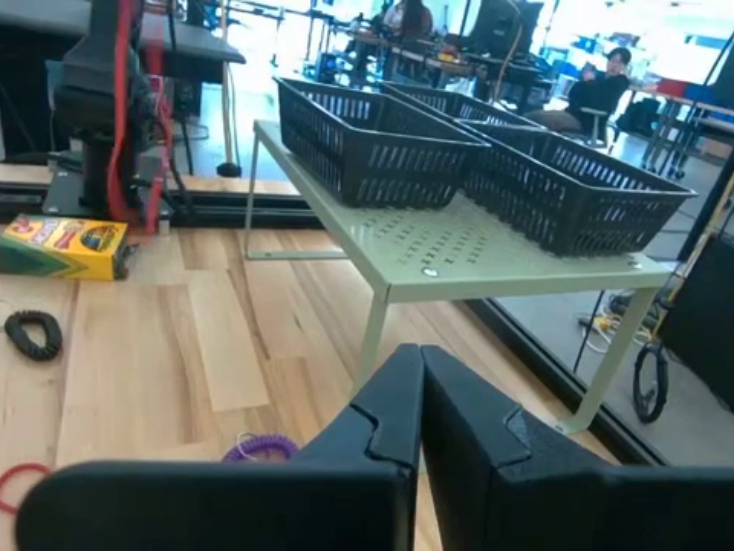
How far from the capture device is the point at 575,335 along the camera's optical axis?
2.277 m

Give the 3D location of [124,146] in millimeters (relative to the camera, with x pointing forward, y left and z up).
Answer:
(529, 256, 137)

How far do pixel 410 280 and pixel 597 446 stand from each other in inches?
10.14

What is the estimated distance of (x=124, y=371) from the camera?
37.0 centimetres

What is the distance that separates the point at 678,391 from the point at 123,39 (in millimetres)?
2292

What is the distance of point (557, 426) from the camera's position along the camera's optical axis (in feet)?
1.338

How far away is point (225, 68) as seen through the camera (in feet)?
3.729

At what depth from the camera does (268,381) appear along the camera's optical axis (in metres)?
0.391

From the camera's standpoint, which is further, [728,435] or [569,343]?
[569,343]

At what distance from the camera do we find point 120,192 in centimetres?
54.8

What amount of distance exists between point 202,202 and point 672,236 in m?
3.969

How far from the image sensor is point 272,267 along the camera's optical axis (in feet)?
1.823

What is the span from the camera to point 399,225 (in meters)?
0.320

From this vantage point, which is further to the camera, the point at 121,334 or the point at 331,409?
the point at 121,334

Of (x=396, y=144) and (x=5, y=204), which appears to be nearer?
(x=396, y=144)

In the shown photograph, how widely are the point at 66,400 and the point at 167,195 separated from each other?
32.0cm

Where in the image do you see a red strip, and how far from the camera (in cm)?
(121, 110), 49.1 cm

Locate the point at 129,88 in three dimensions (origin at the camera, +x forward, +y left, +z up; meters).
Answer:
(0.498, 0.237, 0.186)
